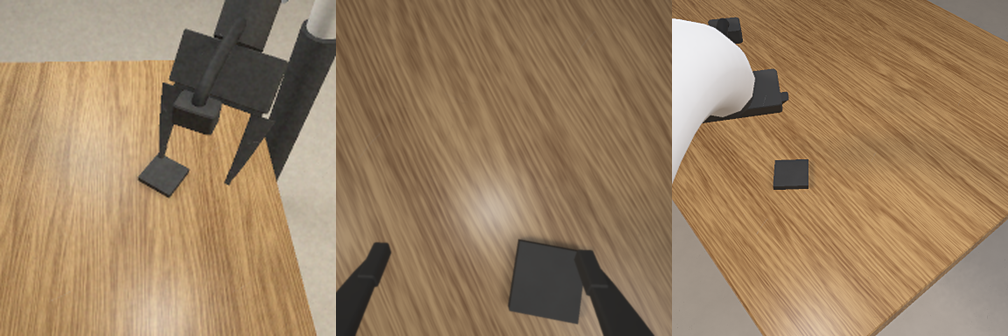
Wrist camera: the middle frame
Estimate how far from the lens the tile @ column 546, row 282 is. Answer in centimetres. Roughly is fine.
It's about 21 centimetres away.
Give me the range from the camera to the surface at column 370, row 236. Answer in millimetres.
Approximately 203 millimetres.
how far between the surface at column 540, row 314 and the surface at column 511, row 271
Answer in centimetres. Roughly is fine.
Just about 4 centimetres.
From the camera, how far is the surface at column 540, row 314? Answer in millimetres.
Approximately 203 millimetres.
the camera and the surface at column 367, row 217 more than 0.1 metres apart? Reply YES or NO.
YES
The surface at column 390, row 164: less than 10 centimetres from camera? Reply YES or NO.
NO
